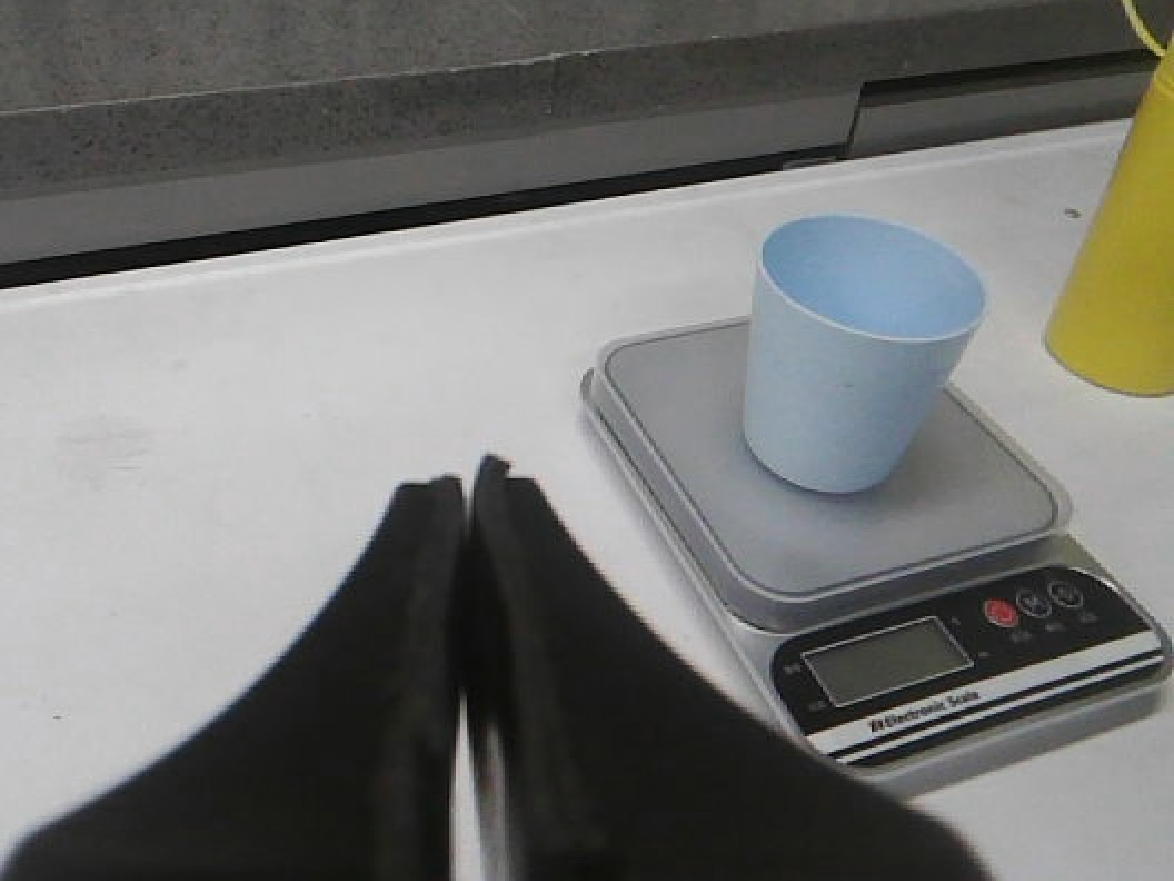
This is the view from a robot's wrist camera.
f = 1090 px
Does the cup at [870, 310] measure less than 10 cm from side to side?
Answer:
Yes
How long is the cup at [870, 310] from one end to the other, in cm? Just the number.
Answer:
10.3
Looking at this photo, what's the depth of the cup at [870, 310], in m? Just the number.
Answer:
0.418
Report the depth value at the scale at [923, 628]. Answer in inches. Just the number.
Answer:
14.9
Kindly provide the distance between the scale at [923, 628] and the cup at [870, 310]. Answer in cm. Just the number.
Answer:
11.6
